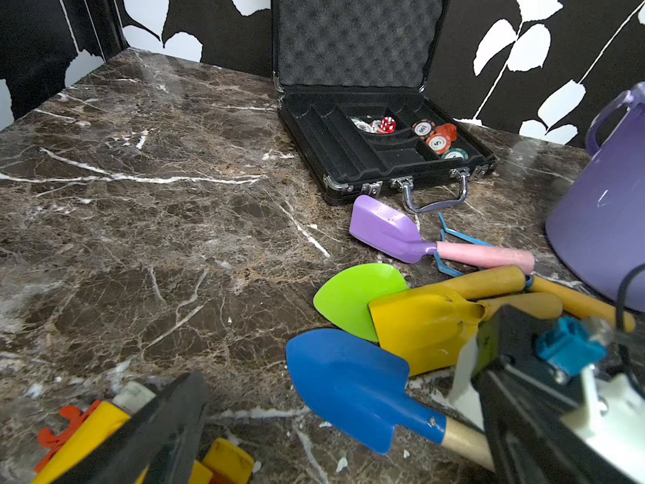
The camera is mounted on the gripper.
Input: Does the yellow spade at x=425, y=320 appear somewhere other than left of the photo's centre?
A: yes
B: no
Output: A
Input: If a fog effect that thickens with distance were added to this image, which of the red die at x=388, y=123 or the yellow spade at x=425, y=320 would look more washed out?
A: the yellow spade
B: the red die
Output: B
Input: In a top-to-bottom list of what's in the photo, would the yellow spade at x=425, y=320 be placed ahead of the red die at x=388, y=123?
A: no
B: yes
Output: A
Input: With y measured upward from the image's bottom edge, is the y of the red die at x=388, y=123 greater than the y of the green spade at x=363, y=283?
A: yes
B: no
Output: A
Input: Suppose someone stood far beyond both objects, looking straight back toward the camera. Which would be farther from them, the yellow spade at x=425, y=320 or the red die at x=388, y=123?
A: the red die
B: the yellow spade
Output: B
